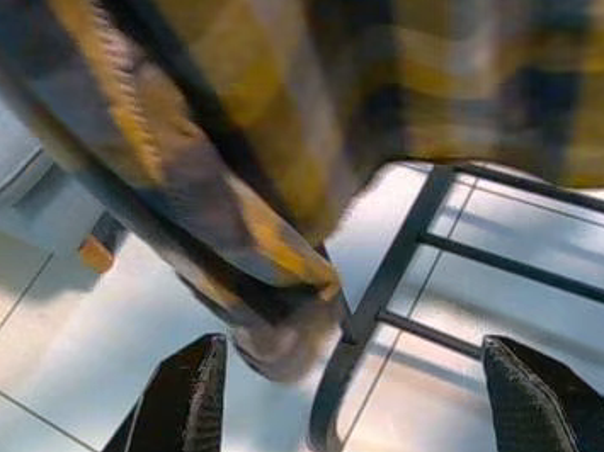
For the point at column 407, row 255 versus the point at column 473, row 289, closer to the camera is the point at column 407, row 255.
The distance between the lens and the point at column 485, row 308 is 81.6 cm.
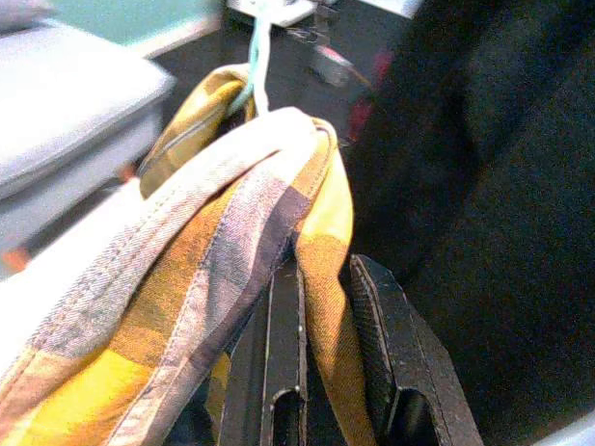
For the point at column 248, row 129 versus the point at column 359, row 373, closer to the camera is the point at column 359, row 373.
The distance between the lens and the point at column 236, row 406 is 6.7 cm.
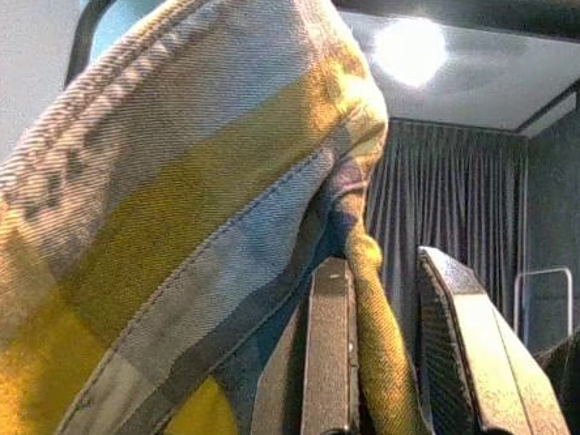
For the point at column 297, row 361 versus the point at column 230, row 131, closer to the camera is the point at column 297, row 361.
The distance between the lens and the point at column 310, row 261 is 11.1 cm.
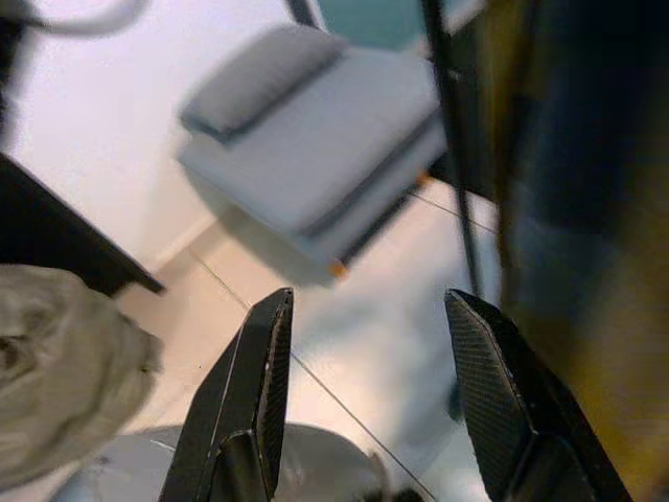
For the point at column 308, row 246 versus the point at column 155, row 409, closer to the camera is the point at column 308, row 246.
The distance between the lens and the grey cushion at column 314, row 146 is 89.7 cm.
